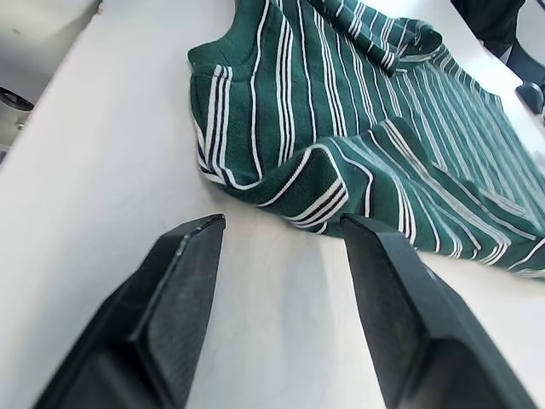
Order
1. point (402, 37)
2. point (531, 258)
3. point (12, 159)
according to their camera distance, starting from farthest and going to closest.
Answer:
point (402, 37) > point (531, 258) > point (12, 159)

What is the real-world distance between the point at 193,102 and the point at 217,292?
0.091 meters

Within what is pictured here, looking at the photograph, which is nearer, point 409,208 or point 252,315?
point 252,315

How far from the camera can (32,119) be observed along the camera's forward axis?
10.0 cm

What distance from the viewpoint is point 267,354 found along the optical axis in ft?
0.321

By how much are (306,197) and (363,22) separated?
265 mm

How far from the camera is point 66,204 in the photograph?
0.303 ft

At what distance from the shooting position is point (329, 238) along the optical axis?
13.1 centimetres

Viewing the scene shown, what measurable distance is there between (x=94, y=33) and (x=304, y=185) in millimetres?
132

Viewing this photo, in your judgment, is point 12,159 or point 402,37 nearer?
point 12,159

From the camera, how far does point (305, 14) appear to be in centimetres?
21.3

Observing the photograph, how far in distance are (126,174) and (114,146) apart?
0.014 m

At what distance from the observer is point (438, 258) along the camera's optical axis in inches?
6.53

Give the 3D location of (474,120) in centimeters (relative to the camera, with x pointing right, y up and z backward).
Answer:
(24.3, 11.6, -31.7)

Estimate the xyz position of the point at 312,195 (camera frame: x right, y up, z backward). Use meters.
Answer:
(0.015, 0.008, -0.112)

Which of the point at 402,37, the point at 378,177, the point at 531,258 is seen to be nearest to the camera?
the point at 378,177

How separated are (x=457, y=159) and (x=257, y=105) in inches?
8.09

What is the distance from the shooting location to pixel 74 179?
3.81 inches

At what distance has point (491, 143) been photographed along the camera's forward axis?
306 millimetres

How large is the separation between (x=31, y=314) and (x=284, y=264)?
0.087 m

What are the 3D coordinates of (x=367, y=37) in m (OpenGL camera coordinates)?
(0.084, 0.163, -0.239)

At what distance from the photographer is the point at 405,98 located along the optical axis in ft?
0.818
